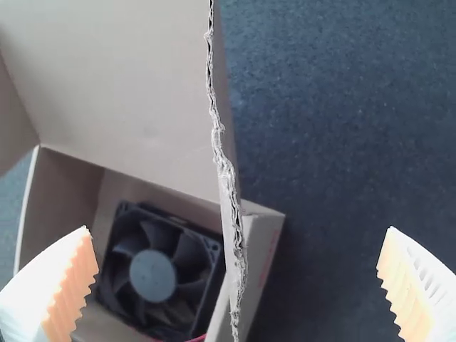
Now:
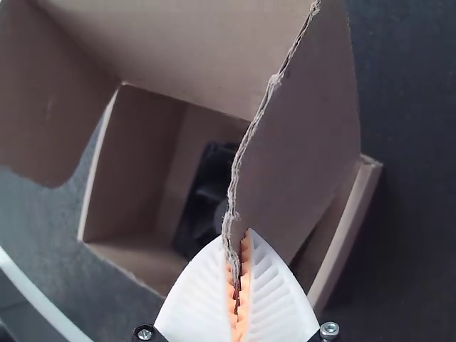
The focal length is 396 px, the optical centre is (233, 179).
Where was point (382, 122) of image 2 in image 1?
[285, 176]
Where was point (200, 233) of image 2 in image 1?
[119, 286]
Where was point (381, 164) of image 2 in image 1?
[283, 215]
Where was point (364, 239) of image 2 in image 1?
[272, 288]
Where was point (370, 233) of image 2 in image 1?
[278, 283]
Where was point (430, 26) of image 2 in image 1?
[337, 75]
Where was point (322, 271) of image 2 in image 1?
[216, 318]
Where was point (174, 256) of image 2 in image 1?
[99, 309]
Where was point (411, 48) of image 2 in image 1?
[315, 100]
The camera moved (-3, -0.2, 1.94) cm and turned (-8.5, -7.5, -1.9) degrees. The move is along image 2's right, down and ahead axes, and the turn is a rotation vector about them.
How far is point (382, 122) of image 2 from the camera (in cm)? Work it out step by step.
Same point in image 1: (285, 176)
Lens distortion: too large to triangulate
Estimated depth ≈ 26.0 cm
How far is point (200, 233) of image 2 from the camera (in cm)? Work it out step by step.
Same point in image 1: (119, 286)
Lens distortion: too large to triangulate
Estimated depth ≈ 29.8 cm
